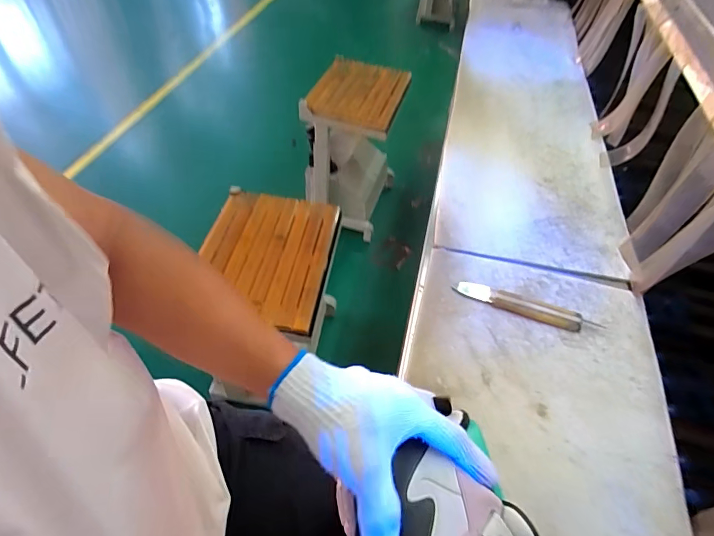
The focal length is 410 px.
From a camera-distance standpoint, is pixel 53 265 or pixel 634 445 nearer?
pixel 53 265

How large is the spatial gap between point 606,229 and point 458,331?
1.090ft

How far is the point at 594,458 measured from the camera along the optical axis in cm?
43.8

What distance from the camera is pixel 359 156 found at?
5.494 feet

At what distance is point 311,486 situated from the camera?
528 millimetres

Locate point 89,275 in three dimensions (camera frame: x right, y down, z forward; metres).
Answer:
(-0.189, 0.005, 0.291)

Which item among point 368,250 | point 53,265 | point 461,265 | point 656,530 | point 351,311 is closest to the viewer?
point 53,265

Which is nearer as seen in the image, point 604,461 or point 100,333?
point 100,333

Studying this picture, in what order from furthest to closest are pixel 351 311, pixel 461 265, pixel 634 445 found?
pixel 351 311, pixel 461 265, pixel 634 445

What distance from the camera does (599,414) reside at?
467mm

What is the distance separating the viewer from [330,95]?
148.2 cm

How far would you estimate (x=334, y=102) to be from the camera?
147.2 cm

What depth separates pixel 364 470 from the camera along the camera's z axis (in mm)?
297

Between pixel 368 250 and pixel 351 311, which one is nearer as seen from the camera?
pixel 351 311

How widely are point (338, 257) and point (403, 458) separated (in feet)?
4.17

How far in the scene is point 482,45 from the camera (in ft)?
3.55

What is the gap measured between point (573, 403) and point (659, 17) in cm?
68.4

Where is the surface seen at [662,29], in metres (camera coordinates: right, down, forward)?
(0.512, -0.399, 0.692)

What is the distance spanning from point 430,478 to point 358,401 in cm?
8.8

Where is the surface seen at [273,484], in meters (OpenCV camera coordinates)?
(-0.104, 0.270, 0.514)

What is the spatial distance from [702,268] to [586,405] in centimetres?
42.0

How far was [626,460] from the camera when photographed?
1.435ft

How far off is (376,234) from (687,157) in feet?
3.83
